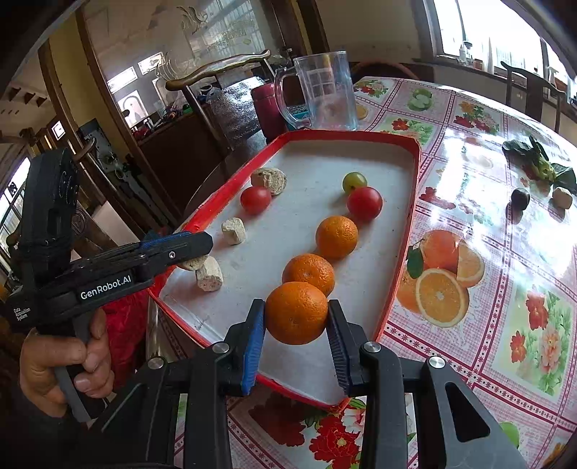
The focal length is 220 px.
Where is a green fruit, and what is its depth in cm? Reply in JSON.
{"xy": [355, 179], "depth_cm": 20.8}
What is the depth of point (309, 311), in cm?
10.5
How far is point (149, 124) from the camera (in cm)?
89.8
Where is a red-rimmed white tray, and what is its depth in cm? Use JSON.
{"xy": [315, 160], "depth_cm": 28.9}
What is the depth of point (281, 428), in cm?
10.7
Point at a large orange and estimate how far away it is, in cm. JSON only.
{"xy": [295, 308], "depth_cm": 10.5}
